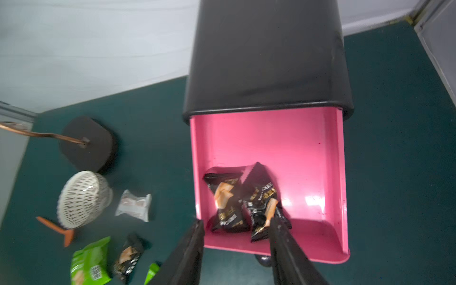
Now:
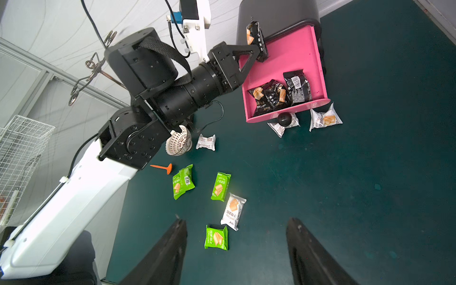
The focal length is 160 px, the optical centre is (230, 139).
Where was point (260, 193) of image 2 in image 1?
out of view
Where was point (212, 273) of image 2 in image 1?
out of view
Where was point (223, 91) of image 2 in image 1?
out of view
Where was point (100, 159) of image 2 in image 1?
moved
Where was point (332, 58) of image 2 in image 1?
hidden
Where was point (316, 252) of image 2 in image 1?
on the gripper
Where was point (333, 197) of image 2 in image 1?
out of view
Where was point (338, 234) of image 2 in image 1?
out of view
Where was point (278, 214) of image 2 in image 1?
out of view
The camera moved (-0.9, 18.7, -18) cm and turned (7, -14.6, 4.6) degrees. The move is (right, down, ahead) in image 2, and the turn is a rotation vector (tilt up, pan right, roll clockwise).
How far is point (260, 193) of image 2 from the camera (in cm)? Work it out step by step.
Match in image 1: out of view, so can't triangulate
Depth ≈ 41.7 cm
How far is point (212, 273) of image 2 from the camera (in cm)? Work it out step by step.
Match in image 1: out of view, so can't triangulate
Depth ≈ 40.2 cm
